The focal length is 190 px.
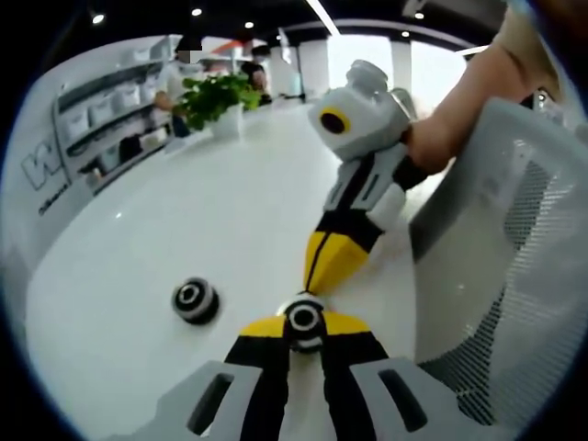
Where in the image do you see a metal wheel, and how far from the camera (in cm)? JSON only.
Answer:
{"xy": [305, 318], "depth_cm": 12.3}

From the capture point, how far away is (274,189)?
29.9cm

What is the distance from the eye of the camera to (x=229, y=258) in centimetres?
19.6

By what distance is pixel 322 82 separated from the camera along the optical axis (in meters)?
3.95

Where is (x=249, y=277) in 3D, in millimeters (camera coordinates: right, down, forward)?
(-47, 48, 175)

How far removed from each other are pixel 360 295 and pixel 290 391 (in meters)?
0.09

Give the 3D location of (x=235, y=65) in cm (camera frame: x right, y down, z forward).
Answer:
(-109.2, -271.8, 235.7)

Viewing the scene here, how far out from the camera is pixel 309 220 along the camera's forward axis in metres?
0.23

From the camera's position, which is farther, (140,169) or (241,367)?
(140,169)

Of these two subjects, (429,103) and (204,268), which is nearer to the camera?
(204,268)

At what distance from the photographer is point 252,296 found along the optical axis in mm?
159

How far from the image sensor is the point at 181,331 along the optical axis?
0.430ft

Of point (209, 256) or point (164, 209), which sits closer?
point (209, 256)

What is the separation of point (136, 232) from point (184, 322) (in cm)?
23.0

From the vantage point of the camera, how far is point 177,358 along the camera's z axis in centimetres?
11.0

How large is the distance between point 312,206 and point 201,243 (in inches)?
5.88

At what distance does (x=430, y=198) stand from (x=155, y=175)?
0.70 metres

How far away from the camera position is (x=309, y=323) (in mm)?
117
